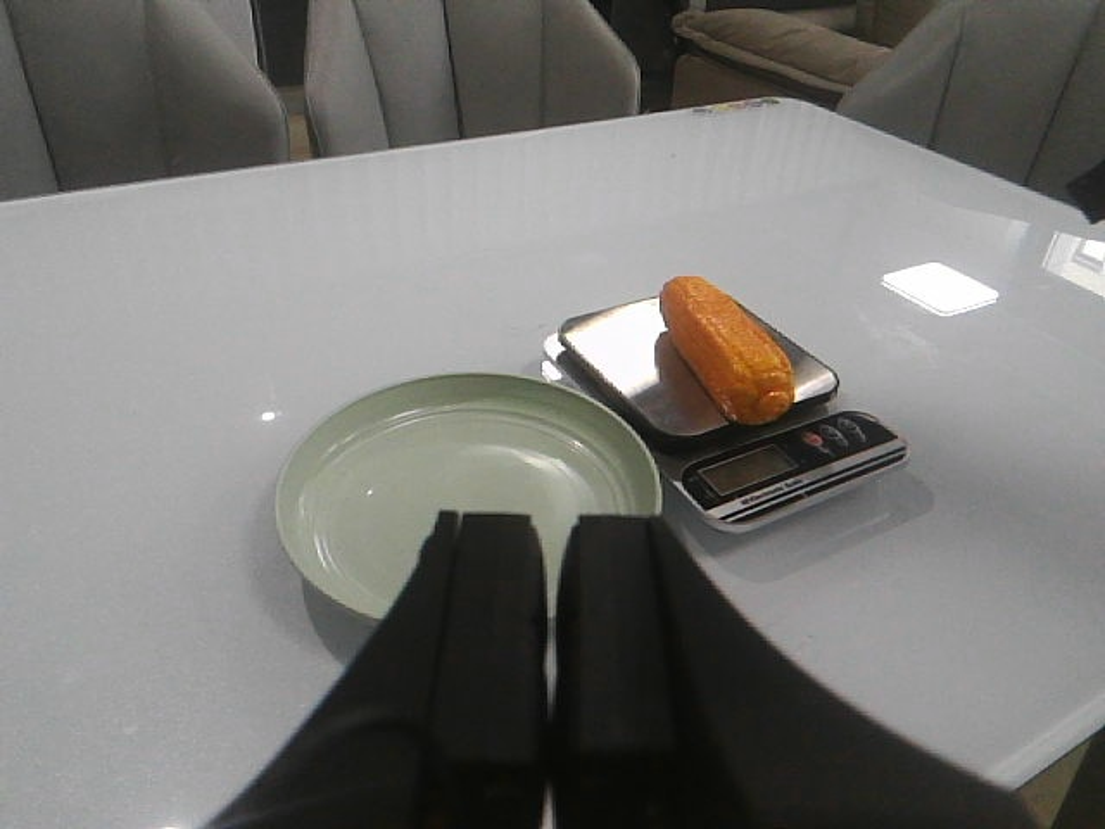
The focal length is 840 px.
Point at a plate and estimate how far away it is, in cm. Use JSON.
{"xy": [423, 448], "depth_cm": 49.6}
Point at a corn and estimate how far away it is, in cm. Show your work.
Pixel: (734, 358)
Opposite edges: (692, 372), (756, 325)
Size in the image = √((756 - 692)² + (372 - 325)²) = 79 px
Physical size ≈ 4.6 cm
Distance = focal length × physical size / size in the image = 840 × 4.6 / 79 = 48.9 cm
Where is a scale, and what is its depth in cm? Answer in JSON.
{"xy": [746, 475], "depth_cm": 46.5}
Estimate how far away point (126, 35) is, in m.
0.996
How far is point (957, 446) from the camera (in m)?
0.535
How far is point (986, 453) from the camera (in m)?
0.530
